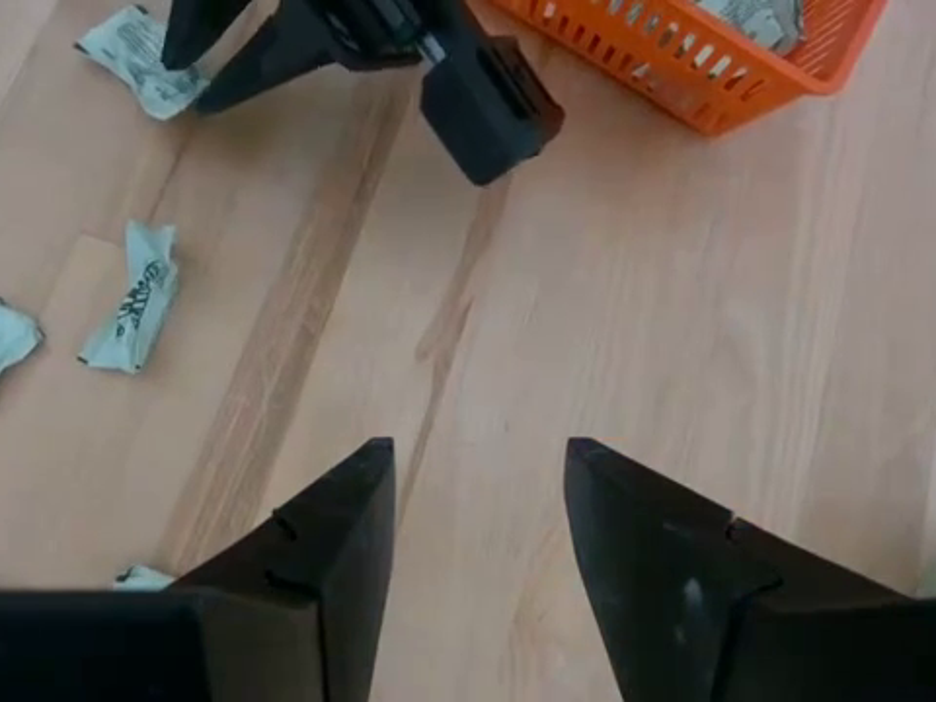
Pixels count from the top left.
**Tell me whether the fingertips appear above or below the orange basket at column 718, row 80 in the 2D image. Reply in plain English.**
The fingertips appear below the orange basket at column 718, row 80 in the 2D image.

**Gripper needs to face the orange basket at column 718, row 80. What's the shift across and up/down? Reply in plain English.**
Jog 94 mm right and 69 mm up.

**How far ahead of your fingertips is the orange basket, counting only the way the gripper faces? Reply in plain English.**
About 143 mm.

